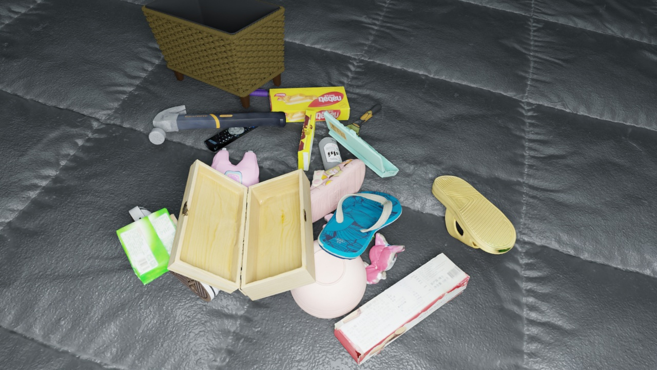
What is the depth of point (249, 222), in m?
0.809
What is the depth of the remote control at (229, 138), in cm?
114.3
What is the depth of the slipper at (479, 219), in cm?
99.9
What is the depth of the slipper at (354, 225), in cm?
93.1
